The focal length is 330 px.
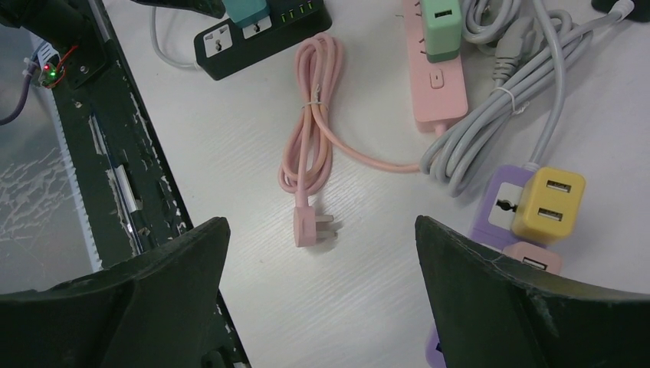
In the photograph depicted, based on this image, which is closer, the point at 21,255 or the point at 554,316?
the point at 554,316

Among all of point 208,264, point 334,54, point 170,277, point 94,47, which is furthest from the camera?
point 94,47

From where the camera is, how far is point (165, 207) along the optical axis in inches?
14.60

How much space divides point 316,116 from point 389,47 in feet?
0.356

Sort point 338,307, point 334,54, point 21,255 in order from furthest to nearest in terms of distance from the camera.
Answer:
point 21,255, point 334,54, point 338,307

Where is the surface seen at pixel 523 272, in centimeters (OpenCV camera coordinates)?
(5.0, 2.2, 8.3)

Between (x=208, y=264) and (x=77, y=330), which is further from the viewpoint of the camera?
(x=208, y=264)

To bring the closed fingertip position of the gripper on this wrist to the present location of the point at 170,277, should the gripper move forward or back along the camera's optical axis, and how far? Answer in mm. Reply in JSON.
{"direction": "back", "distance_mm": 55}

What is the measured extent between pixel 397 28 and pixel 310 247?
0.788 ft

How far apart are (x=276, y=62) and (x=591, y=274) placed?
35.3cm

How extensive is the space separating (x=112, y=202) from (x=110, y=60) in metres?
0.217

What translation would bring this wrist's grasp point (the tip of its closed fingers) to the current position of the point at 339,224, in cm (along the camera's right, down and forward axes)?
(1.7, 1.9, 15.7)

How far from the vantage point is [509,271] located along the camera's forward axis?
0.084 meters

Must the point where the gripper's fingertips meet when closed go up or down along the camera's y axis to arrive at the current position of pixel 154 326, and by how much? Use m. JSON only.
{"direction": "down", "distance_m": 0.020}

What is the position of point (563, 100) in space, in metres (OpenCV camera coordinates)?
(0.181, -0.064, 0.247)

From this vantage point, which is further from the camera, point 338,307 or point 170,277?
point 338,307

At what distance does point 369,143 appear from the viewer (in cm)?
31.9

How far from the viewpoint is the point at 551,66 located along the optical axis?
0.252m

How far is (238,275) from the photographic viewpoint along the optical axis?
323 millimetres

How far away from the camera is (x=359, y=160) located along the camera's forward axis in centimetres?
30.8

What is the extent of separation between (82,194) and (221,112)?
0.684ft

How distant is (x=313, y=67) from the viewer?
351 millimetres

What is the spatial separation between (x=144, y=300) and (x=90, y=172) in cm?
42.2

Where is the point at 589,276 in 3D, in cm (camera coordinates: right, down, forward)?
(19.5, 6.7, 24.0)

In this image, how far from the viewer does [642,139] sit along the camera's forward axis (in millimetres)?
253

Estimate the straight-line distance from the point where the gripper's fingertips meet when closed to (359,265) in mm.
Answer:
155

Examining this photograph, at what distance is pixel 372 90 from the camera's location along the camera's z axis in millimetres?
333
